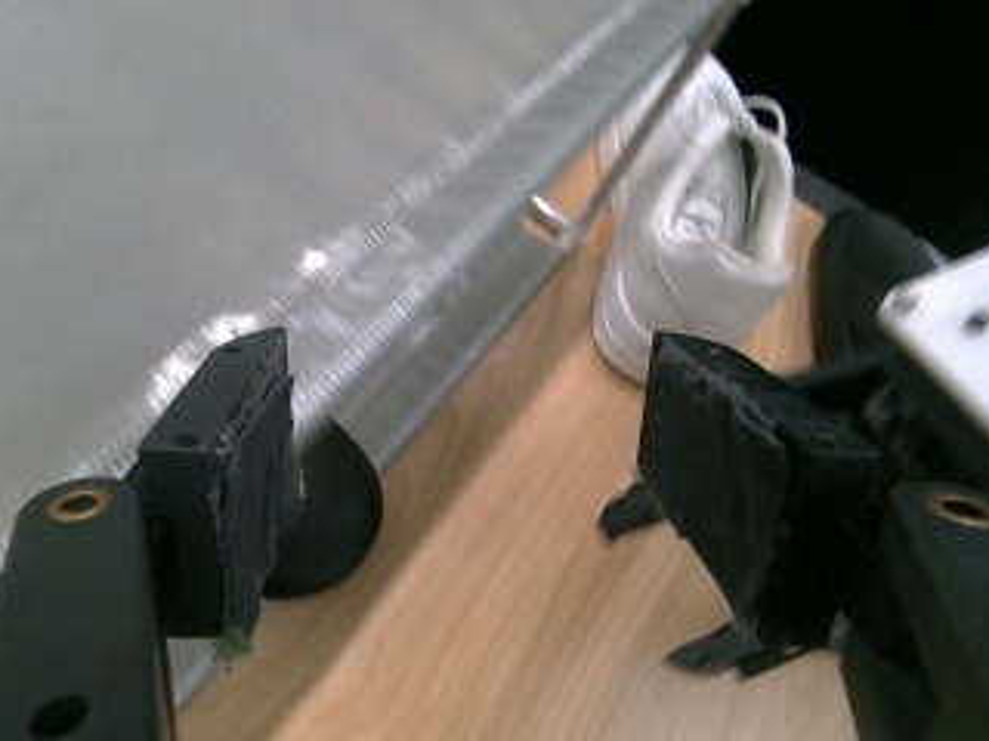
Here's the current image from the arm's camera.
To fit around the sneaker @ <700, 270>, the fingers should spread 167 millimetres.
